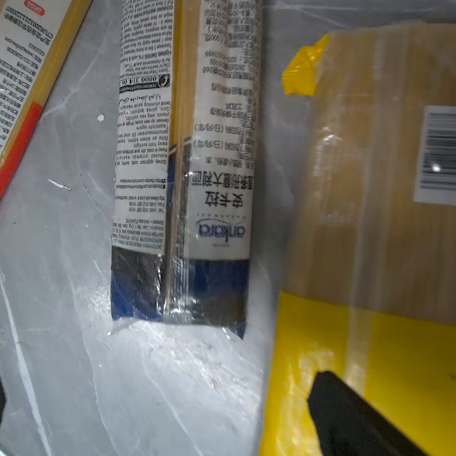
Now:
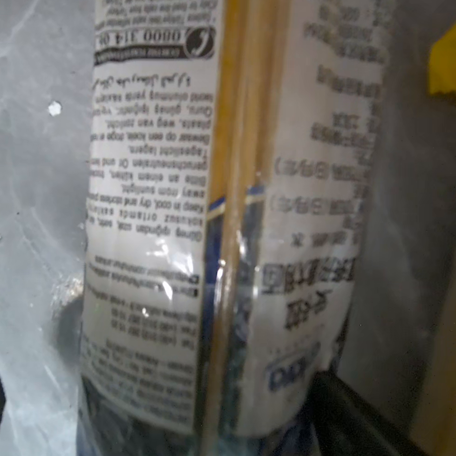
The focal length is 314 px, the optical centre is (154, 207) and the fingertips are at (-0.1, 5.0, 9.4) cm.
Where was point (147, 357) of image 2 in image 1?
[144, 220]
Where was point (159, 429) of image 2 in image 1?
[148, 254]
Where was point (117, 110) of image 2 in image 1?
[130, 111]
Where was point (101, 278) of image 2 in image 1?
[124, 189]
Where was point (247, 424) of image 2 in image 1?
[188, 250]
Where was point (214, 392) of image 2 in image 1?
[173, 233]
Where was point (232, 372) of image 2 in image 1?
[180, 224]
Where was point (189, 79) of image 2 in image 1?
[160, 96]
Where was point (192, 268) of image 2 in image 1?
[162, 176]
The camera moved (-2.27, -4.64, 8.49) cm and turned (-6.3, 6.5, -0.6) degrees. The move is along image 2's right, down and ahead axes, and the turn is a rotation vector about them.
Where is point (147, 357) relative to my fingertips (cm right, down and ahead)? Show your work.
Match in image 1: (144, 220)
Lens distortion: small
With the camera's turn undone = (144, 220) rotated by (6.3, -6.5, 0.6) degrees = (108, 185)
Disparity in y = 185 - 357 = -172 px
Pixels from centre = 185 - 207 = -22 px
Depth = (focal length × move down - pixels from centre × move ahead) / disparity = (314 × (-4.64) - (-22) × 8.49) / (-172) = (-1456.96 - (-186.78)) / (-172) = -1270.18 / (-172) = 7.4 cm
Right of the camera ≈ -0.2 cm
Down from the camera ≈ 3.3 cm
From the fingertips = (right, down, depth) - fingertips = (-0.2, 3.3, 7.4) - (-0.1, 5.0, 9.4) = (-0.1, -1.7, -2.0) cm
Would the fingertips close on that exact spot? no
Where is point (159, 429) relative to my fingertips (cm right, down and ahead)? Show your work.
Match in image 1: (148, 254)
Lens distortion: small
With the camera's turn undone = (148, 254) rotated by (6.3, -6.5, 0.6) degrees = (112, 219)
Disparity in y = 219 - 429 = -210 px
Pixels from centre = 219 - 207 = 12 px
Depth = (focal length × move down - pixels from centre × move ahead) / disparity = (314 × (-4.64) - 12 × 8.49) / (-210) = (-1456.96 - 101.88) / (-210) = -1558.84 / (-210) = 7.4 cm
Right of the camera ≈ 0.1 cm
Down from the camera ≈ 4.9 cm
From the fingertips = (right, down, depth) - fingertips = (0.1, 4.9, 7.4) - (-0.1, 5.0, 9.4) = (0.2, -0.1, -2.0) cm
Would the fingertips close on that exact spot? yes
